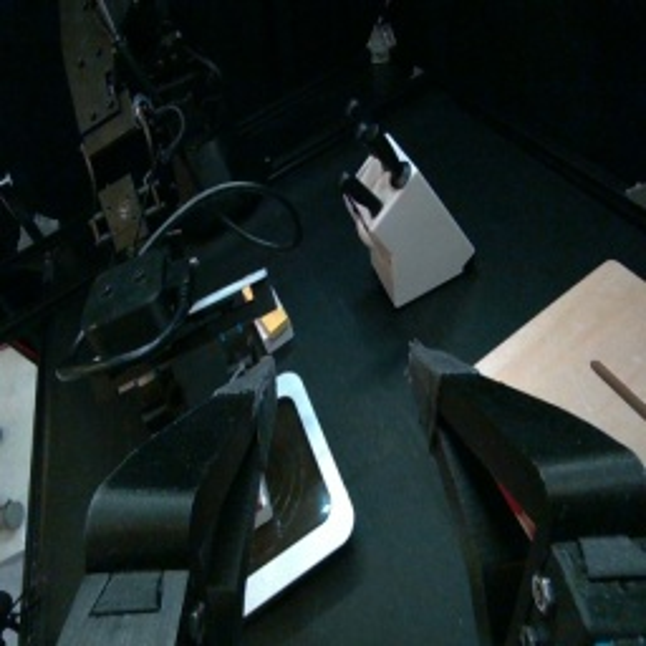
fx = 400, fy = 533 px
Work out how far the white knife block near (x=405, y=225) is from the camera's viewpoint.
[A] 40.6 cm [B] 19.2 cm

[A]

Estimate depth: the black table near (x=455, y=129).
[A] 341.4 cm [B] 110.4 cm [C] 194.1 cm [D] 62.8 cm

[D]

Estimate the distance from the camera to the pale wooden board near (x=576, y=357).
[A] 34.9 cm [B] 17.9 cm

[A]

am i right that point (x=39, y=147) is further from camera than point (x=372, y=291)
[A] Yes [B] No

[A]

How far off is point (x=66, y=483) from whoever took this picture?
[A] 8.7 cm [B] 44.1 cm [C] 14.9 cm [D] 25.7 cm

[B]

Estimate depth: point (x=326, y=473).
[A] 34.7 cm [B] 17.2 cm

[A]

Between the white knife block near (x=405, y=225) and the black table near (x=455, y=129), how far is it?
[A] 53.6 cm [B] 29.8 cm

[B]

